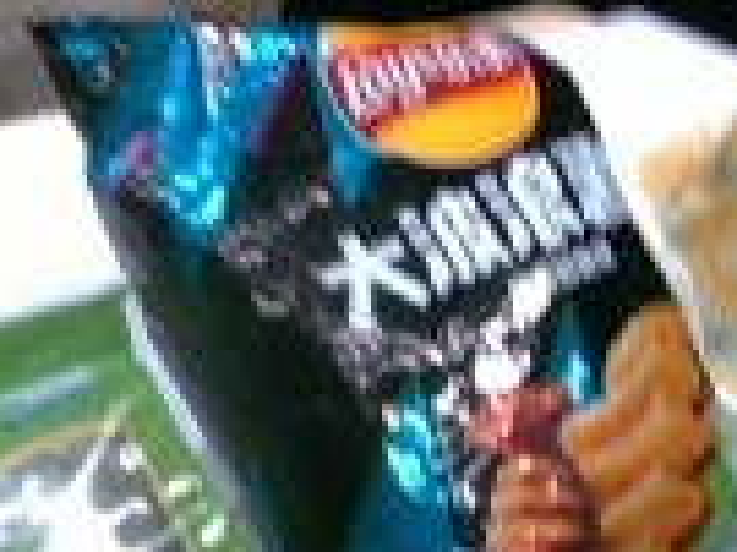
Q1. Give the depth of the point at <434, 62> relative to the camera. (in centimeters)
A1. 30.8 cm

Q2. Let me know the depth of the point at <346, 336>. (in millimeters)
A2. 272 mm

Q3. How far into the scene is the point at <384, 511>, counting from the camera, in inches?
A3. 10.5 in

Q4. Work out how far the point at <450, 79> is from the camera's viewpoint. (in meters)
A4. 0.307 m

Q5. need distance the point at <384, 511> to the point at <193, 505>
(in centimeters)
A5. 4.5 cm

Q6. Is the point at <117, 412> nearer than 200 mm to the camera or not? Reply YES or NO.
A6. NO

